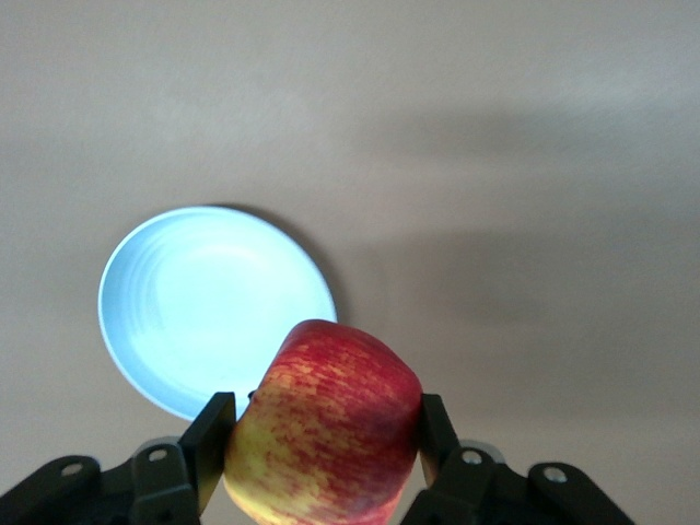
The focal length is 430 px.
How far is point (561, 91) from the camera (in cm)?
30.4
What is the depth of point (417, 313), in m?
0.366
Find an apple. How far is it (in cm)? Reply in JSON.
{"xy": [322, 448], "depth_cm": 11.9}
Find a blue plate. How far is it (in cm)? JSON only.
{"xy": [208, 287], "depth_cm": 36.0}
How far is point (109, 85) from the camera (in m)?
0.320
